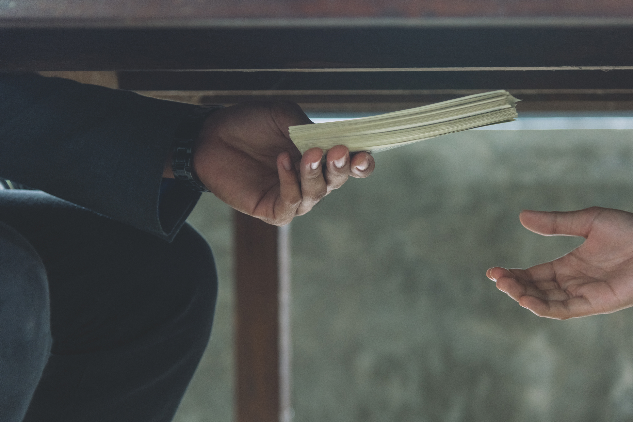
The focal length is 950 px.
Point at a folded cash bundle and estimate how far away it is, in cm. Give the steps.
Pixel: (408, 123)
Opposite edges: (293, 142), (514, 105)
Size in the image = sqrt((514 - 293)^2 + (142 - 105)^2) = 224 px
Real size ≈ 15.2 cm
Distance from the camera = focal length * real size / size in the image = 950 * 15.2 / 224 = 64.5 cm
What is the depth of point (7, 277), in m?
0.64
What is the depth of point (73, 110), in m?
0.71
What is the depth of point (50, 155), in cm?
69.7
